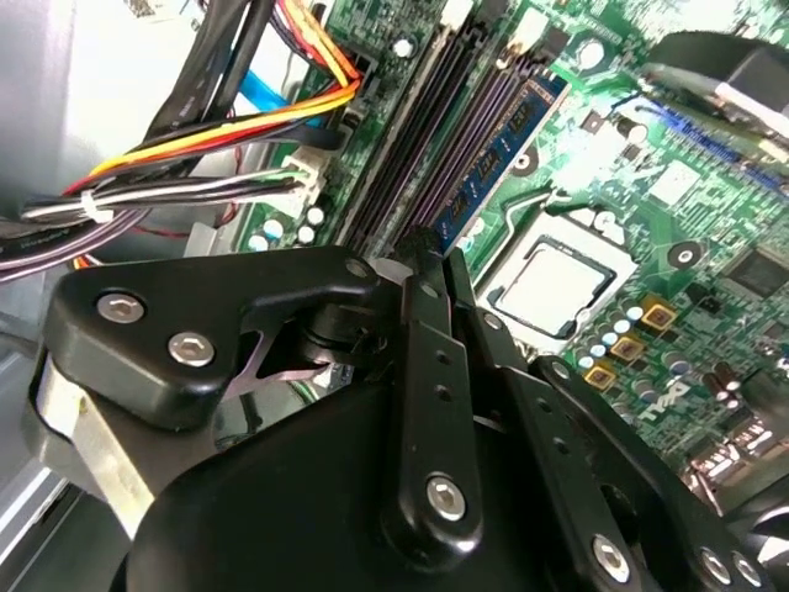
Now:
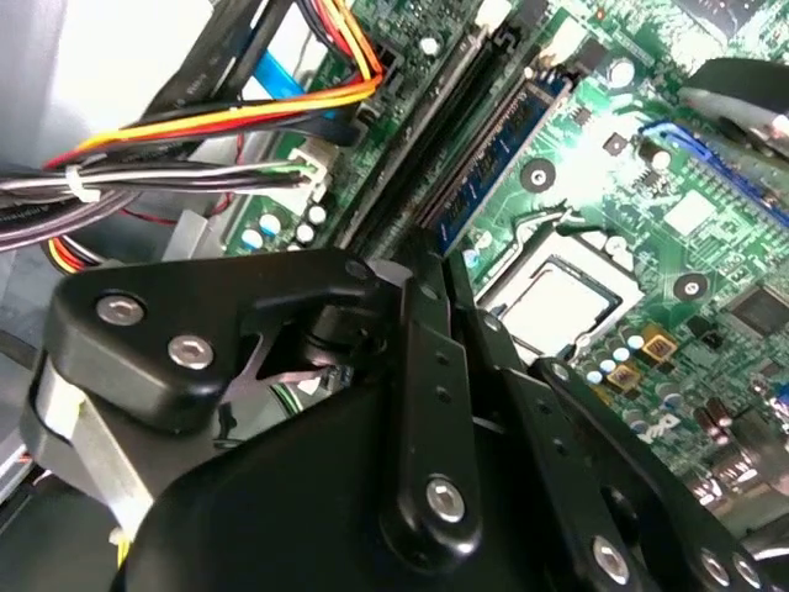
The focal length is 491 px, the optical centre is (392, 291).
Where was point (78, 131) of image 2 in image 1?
[93, 158]
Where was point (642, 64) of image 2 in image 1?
[611, 43]
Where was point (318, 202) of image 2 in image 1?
[314, 205]
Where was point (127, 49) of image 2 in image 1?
[130, 79]
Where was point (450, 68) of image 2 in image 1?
[423, 67]
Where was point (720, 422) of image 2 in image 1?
[729, 386]
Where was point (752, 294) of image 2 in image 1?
[746, 256]
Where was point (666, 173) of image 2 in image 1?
[646, 146]
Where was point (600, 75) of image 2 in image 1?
[571, 58]
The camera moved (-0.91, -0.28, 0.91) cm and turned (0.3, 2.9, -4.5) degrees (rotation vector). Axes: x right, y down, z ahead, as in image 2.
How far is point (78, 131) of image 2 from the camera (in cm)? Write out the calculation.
In image 1: (93, 158)
Lens distortion: small
With the camera's turn undone = (93, 158) rotated by (-0.3, -2.9, 4.5) degrees = (70, 132)
Disparity in x = 70 - 78 = -8 px, too small to triangulate
Estimated depth ≈ 19.2 cm
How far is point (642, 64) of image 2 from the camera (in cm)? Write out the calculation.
In image 1: (611, 43)
Lens distortion: small
With the camera's turn undone = (611, 43) rotated by (-0.3, -2.9, 4.5) degrees = (599, 68)
Disparity in x = 599 - 642 = -43 px
Pixels from centre = 599 - 392 = 207 px
Depth = (focal length * move right - pixels from centre * move ahead) / disparity = (491 * (-0.91) - 207 * 0.91) / (-43) = (-446.81 - 188.37) / (-43) = -635.18 / (-43) = 14.8 cm
